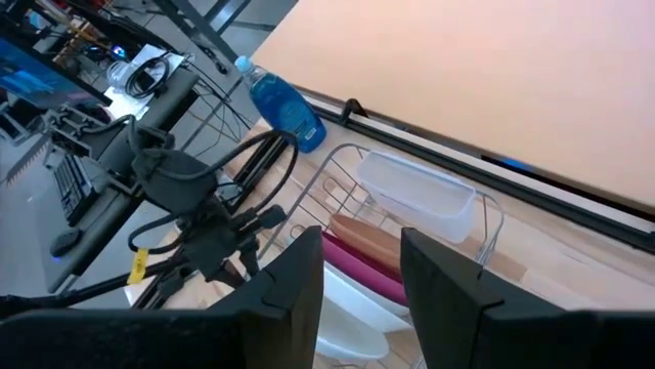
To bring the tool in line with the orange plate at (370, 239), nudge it right.
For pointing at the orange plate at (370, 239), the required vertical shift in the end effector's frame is down.
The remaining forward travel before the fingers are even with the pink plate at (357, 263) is 29 centimeters.
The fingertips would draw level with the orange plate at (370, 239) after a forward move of 34 centimeters.
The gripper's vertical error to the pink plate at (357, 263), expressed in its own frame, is 20 centimeters down.
